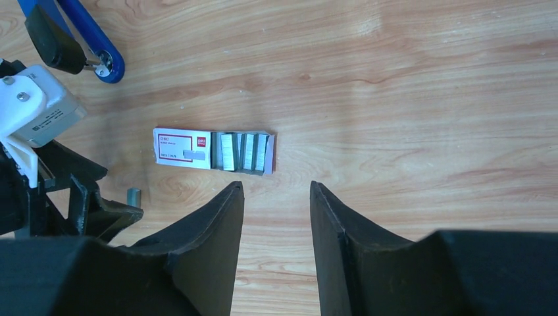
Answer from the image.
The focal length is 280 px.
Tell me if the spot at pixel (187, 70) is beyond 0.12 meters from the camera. yep
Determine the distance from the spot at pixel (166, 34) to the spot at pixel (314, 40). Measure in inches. 6.1
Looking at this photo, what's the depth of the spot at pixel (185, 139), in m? 0.288
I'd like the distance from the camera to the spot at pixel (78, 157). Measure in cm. 29.4
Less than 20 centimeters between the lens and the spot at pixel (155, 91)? nope
